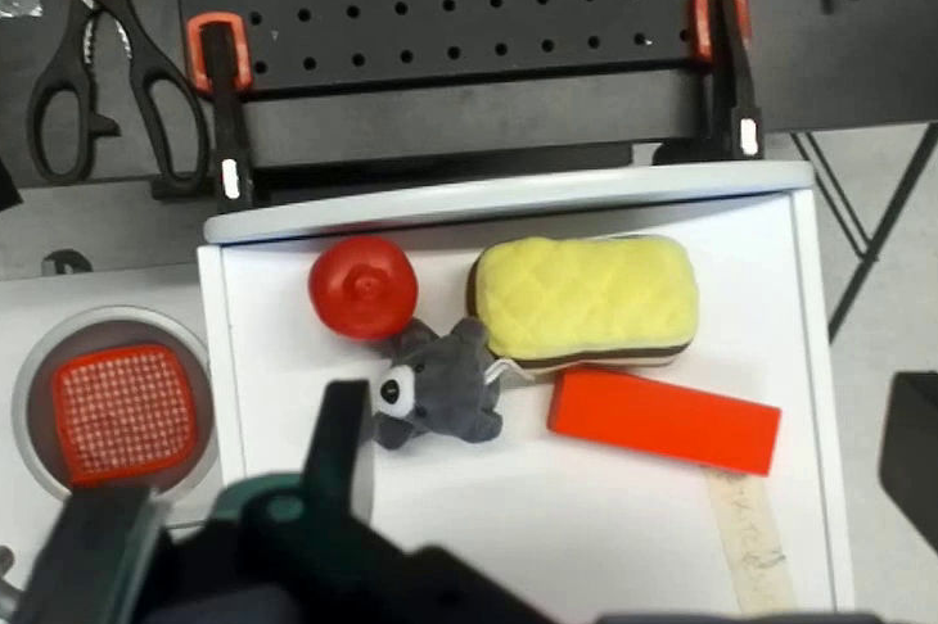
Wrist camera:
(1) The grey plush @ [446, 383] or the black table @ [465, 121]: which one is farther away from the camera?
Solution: The black table
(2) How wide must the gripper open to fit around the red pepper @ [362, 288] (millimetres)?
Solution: About 39 mm
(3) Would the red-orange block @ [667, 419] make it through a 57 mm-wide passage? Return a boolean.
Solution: True
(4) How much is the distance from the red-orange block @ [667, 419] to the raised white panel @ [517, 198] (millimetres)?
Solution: About 114 mm
